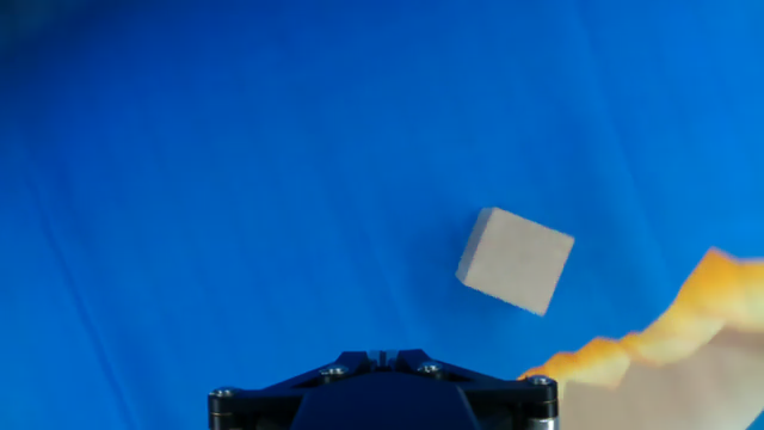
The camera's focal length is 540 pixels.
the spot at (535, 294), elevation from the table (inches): 2.4
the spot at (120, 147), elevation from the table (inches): 0.0
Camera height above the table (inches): 17.2
